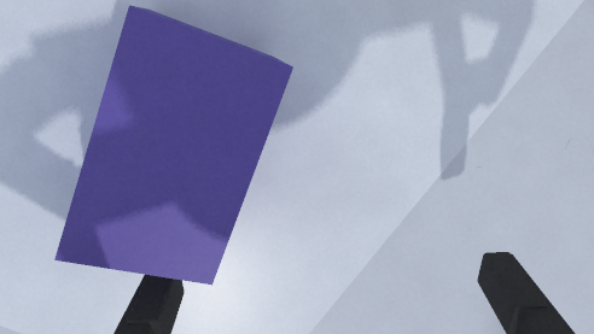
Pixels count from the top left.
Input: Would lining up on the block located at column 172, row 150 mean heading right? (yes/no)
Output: No.
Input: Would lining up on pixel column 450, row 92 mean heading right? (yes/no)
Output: Yes.
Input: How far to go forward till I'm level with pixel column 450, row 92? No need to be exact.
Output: I'd say 4 centimetres.
